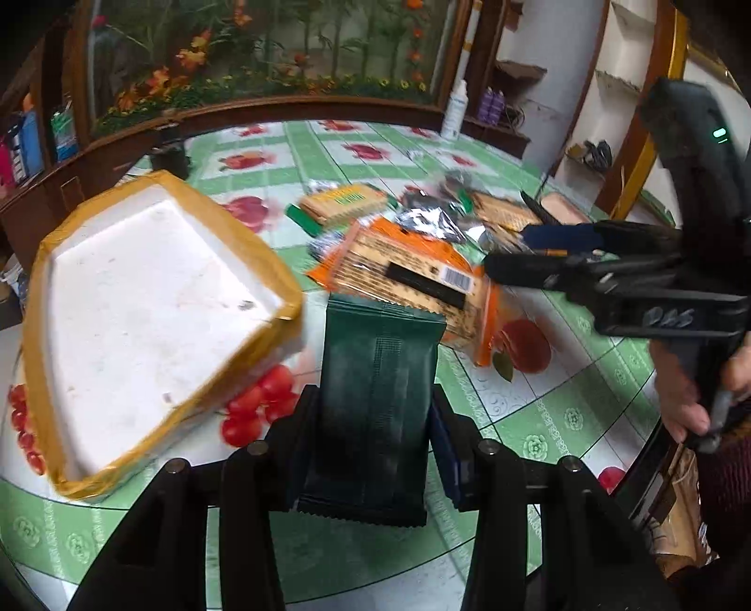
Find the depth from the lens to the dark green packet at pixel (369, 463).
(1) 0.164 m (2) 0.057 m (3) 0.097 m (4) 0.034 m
(3) 0.097 m
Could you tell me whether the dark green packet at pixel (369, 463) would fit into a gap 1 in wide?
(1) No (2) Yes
(1) No
